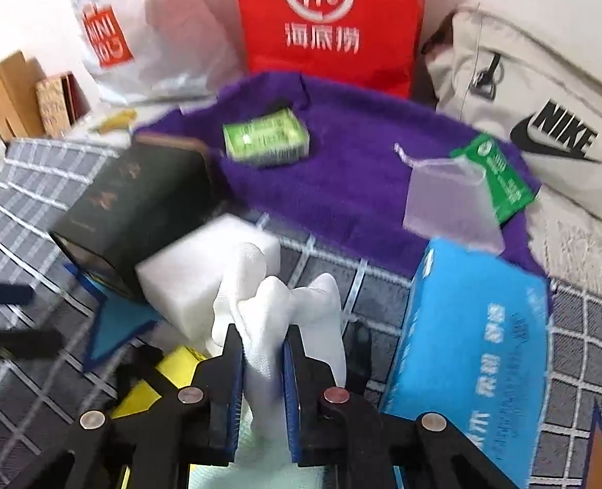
**what's the real distance the surface at column 500, row 155 to the surface at column 495, row 371
[A] 863 mm [B] 455 mm [C] 240 mm [D] 1638 mm**
C

**Estimate depth: the surface at column 495, row 371.
[A] 124 mm [B] 82 mm**
A

**Would you say the surface at column 146, row 206 sits under 300 mm away from the camera?
[A] Yes [B] No**
A

**Verify: the surface at column 316, row 62 has smaller depth from the camera than the surface at column 500, row 155.
[A] No [B] Yes**
A

**Q: distance between the surface at column 419, row 260 and the surface at column 507, row 427?
[A] 64 mm [B] 252 mm [C] 127 mm [D] 500 mm**
C

**From where the camera stands, is the surface at column 419, row 260 or the surface at column 507, row 427 closer?
[A] the surface at column 419, row 260 [B] the surface at column 507, row 427**
B

**Depth estimate for the surface at column 87, row 160, please.
[A] 146 mm [B] 301 mm**
B

